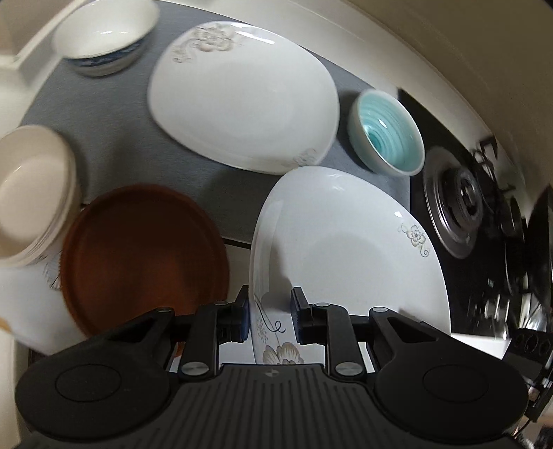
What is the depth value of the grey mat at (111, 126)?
About 0.203m.
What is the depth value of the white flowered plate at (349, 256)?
About 0.191m.
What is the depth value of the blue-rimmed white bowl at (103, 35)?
About 0.159m.
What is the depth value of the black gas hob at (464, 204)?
About 0.356m.
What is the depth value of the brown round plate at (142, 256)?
About 0.197m.
